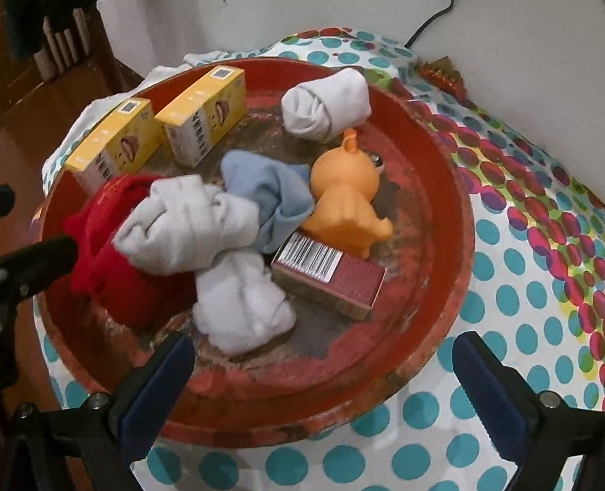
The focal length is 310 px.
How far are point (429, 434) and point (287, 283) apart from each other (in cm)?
13.0

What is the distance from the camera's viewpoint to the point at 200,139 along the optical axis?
233mm

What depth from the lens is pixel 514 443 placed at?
54mm

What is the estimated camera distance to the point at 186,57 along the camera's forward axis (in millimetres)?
603

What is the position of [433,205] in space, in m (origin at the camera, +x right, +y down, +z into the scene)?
(0.101, -0.031, 0.221)

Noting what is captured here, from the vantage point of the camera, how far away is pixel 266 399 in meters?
0.161

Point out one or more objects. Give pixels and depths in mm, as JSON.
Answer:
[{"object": "polka-dot cloth", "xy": [550, 256], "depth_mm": 211}]

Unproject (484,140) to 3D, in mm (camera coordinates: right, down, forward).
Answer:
(196, -115, 278)

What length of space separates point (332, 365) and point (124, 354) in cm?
13.5

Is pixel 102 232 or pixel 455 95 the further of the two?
pixel 455 95

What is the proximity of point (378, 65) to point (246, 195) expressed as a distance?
0.252 meters

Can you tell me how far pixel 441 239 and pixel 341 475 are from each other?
0.555 feet

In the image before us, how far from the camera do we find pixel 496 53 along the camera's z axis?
0.253 m

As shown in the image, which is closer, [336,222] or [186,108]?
[336,222]

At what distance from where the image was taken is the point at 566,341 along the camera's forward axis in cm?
17.4

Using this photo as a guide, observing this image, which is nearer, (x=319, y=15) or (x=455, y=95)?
(x=455, y=95)

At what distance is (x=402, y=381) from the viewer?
0.133 meters

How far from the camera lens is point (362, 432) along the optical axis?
15.3cm
